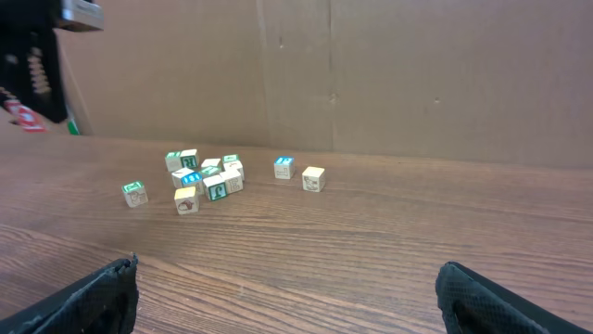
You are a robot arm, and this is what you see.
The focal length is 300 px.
Query: Exercise: find the lateral displacement from the fingertips to the white cube at <313, 174>. Use centimetres.
Result: Right: 3.0 cm
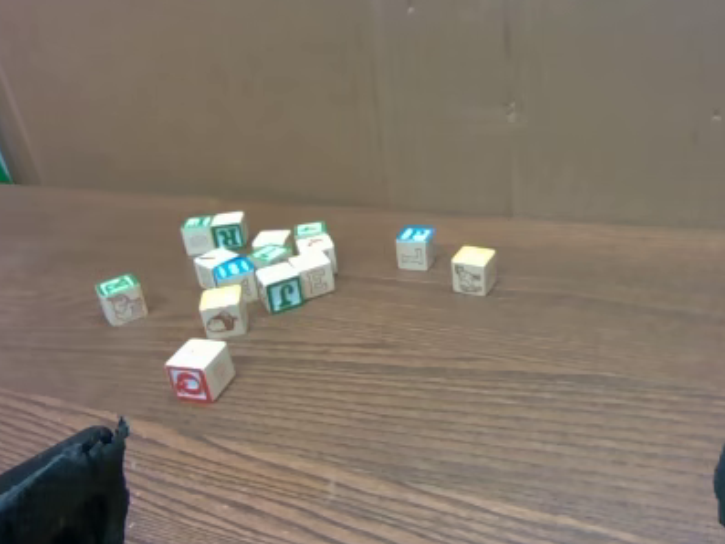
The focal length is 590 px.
Query: Exercise: find the lateral displacement from the fingertips to the whitish cube at <223, 303>. Use centimetres.
Result: Left: 16.7 cm
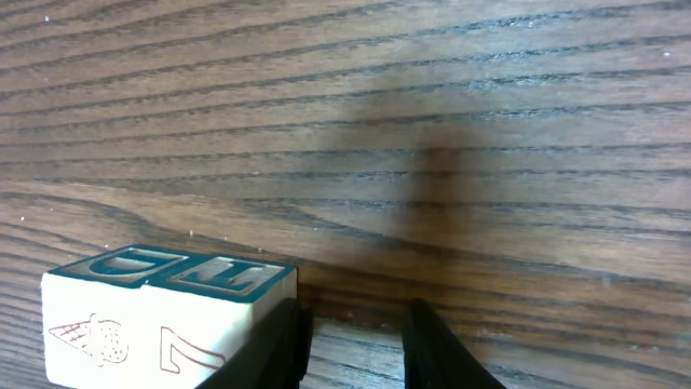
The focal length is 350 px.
Query: Exercise: find the lateral displacement from the fingertips to the cube. Use centimetres.
Result: Left: 4.3 cm
